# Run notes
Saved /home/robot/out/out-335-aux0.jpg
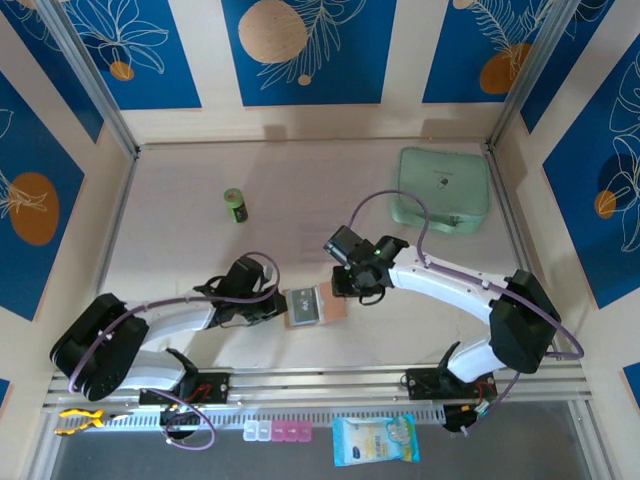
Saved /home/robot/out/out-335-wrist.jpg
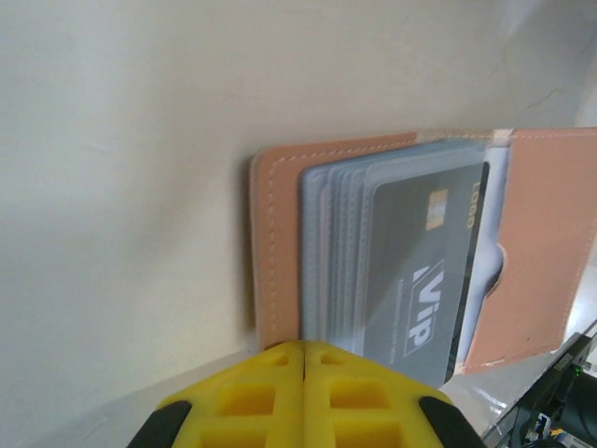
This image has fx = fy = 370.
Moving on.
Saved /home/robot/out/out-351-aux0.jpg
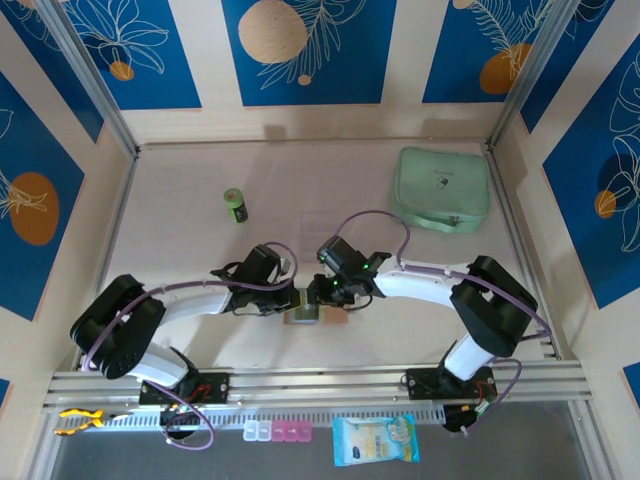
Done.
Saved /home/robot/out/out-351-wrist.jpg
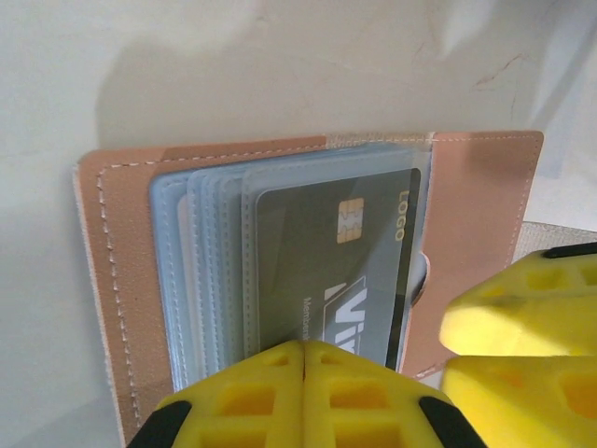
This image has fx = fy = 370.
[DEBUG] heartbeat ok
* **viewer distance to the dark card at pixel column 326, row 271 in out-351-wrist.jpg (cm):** 9.2
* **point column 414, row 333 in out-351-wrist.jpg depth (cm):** 14.5
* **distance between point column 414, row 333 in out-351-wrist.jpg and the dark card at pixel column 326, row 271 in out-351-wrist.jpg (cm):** 7.2
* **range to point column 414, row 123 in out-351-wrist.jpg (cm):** 12.2
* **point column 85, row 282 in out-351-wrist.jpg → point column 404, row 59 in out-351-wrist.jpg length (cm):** 10.4
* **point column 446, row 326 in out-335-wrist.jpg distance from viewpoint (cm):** 12.6
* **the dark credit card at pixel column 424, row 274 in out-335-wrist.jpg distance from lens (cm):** 10.9
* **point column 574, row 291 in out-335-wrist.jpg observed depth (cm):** 16.5
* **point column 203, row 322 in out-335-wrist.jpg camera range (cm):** 8.1
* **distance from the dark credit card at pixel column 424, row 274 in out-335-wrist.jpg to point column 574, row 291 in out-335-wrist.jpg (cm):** 10.5
